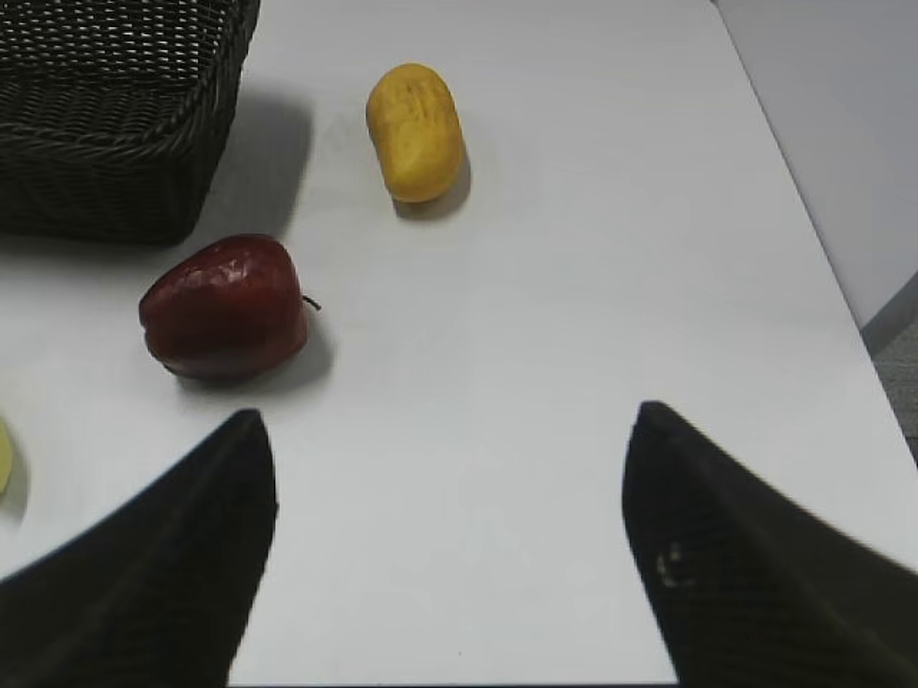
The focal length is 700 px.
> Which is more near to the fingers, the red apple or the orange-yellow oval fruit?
The red apple.
